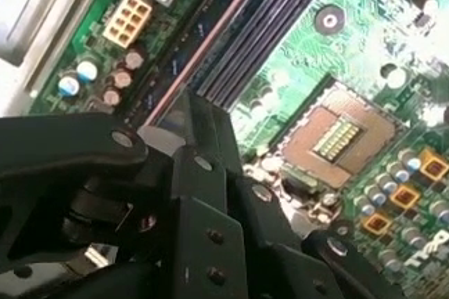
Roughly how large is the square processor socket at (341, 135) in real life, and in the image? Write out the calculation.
Actual size ≈ 3.9 cm
Edges: (310, 175), (367, 104)
Apparent size = √((367 − 310)² + (175 − 104)²) = 91 px
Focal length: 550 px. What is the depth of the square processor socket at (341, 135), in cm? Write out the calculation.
Distance = focal length × actual size / apparent size = 550 × 3.9 / 91 = 23.6 cm
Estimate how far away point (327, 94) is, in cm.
22.6
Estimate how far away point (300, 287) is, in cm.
8.9
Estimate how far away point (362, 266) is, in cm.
11.3
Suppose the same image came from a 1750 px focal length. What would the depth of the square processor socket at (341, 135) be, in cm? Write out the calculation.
Distance = focal length × actual size / apparent size = 1750 × 3.9 / 91 = 75.0 cm
